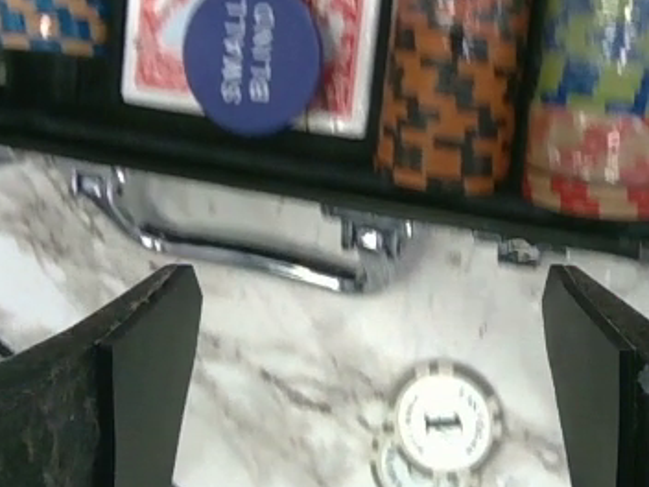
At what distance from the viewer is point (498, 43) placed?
0.208m

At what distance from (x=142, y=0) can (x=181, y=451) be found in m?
0.174

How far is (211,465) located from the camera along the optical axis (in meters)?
0.326

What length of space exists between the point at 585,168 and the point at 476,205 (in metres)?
0.033

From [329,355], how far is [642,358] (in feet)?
0.676

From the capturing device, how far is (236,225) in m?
0.301

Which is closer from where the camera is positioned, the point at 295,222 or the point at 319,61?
the point at 319,61

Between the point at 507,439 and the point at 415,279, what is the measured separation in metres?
0.063

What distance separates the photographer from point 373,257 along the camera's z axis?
0.254m

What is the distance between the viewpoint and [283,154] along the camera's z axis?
24.6 cm

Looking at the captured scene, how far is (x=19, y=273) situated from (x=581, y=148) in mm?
246

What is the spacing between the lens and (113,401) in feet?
0.353

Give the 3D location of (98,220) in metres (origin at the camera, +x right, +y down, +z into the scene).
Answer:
(-0.088, -0.010, 0.327)

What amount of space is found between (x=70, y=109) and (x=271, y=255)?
87 millimetres

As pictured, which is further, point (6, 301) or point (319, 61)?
point (6, 301)

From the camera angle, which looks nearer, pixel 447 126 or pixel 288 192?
pixel 447 126

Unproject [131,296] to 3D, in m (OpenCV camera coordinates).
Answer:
(-0.030, 0.008, 0.130)

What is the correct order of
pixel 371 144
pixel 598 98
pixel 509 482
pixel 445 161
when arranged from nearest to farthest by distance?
pixel 598 98 < pixel 445 161 < pixel 371 144 < pixel 509 482

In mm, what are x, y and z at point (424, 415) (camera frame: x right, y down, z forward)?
(35, 59, 281)

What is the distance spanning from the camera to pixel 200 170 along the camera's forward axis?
25.9cm

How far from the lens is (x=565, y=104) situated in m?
0.200

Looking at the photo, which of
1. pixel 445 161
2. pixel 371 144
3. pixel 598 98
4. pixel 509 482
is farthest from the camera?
pixel 509 482

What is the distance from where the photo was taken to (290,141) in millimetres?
254
